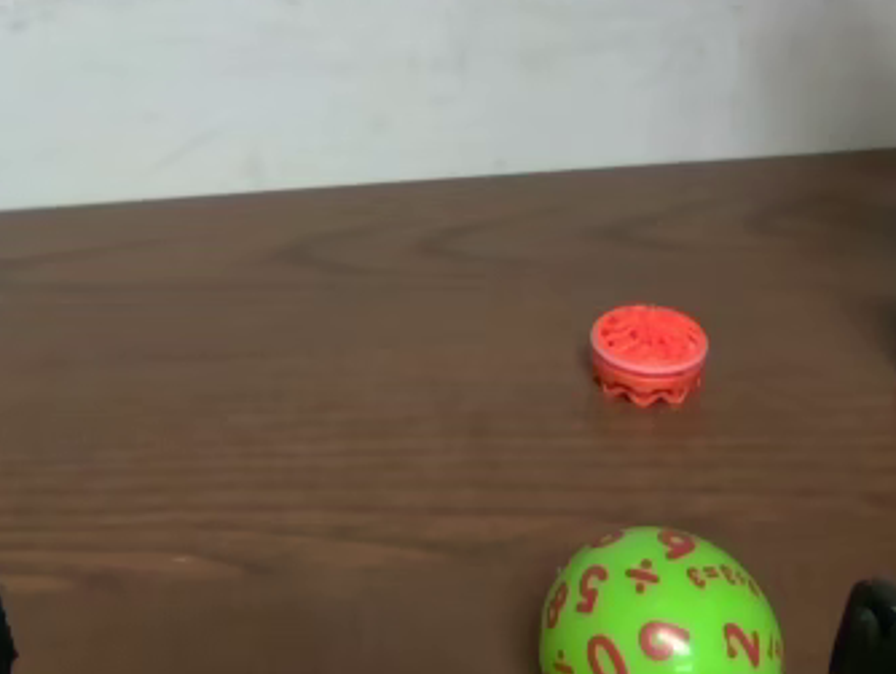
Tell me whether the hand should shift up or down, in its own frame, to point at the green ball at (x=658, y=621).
down
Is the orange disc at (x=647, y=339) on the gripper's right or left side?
right
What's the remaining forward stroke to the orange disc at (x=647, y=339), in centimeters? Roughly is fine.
28
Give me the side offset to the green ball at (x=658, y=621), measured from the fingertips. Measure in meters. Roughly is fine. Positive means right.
+0.06
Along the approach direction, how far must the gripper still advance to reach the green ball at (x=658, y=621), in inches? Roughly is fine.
4
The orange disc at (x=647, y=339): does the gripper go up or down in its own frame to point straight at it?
down
